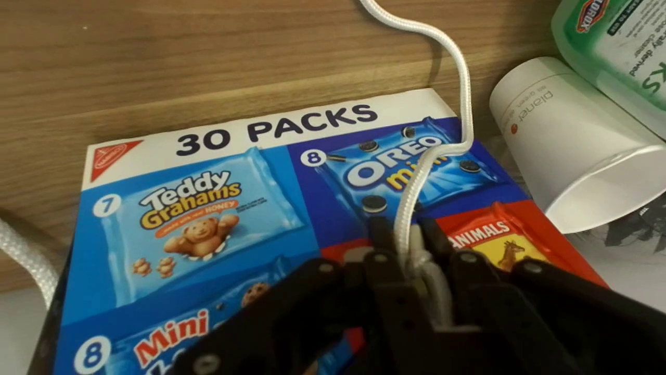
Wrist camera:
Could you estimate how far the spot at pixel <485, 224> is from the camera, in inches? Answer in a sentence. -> That's 7.2 inches.
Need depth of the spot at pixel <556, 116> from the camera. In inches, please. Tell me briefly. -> Estimated at 9.3 inches.
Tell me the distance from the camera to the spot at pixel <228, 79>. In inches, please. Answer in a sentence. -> The camera is 9.5 inches from the spot at pixel <228, 79>.
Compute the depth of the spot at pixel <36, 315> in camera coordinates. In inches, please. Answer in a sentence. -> I'd estimate 13.4 inches.
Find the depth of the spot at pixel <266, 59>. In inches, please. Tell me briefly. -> About 9.3 inches.
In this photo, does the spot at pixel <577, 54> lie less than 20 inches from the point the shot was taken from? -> Yep.
